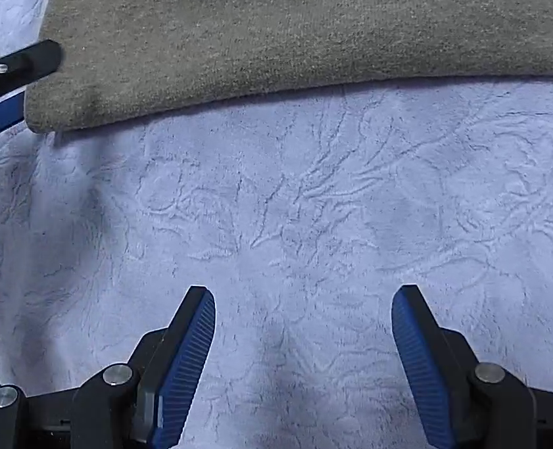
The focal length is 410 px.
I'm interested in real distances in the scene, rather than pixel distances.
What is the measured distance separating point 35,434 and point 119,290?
0.518 ft

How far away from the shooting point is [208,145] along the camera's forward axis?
203 mm

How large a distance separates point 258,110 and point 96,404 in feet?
0.51

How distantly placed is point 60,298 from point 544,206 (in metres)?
0.28

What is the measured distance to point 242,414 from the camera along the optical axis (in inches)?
7.59

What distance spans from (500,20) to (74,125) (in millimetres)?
237

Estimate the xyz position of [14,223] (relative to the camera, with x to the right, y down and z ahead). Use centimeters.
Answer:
(-19.6, 0.3, 25.6)

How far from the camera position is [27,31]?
266 millimetres

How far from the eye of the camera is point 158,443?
0.07m

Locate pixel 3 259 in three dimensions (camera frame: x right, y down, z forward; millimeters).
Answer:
(-211, 32, 261)

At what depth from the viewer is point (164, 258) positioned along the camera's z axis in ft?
0.69

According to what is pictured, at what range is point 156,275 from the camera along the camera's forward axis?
0.691 feet

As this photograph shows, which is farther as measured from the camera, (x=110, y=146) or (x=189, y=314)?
(x=110, y=146)

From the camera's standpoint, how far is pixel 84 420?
0.07 m

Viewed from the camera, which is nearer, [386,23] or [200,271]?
[386,23]

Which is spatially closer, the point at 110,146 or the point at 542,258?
the point at 542,258

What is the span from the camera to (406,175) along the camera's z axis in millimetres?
169
